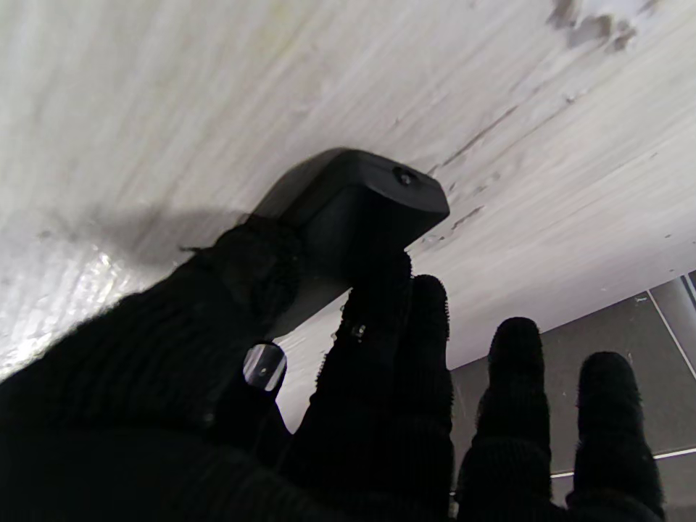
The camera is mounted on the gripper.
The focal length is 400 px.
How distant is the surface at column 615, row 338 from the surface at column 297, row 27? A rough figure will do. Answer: 45 cm.
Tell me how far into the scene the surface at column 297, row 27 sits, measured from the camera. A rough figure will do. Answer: 6 cm.
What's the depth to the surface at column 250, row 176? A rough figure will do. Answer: 9 cm.
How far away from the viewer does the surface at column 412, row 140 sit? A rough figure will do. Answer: 10 cm.
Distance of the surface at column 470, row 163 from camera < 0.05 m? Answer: No.
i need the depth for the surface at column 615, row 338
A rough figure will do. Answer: 39 cm.
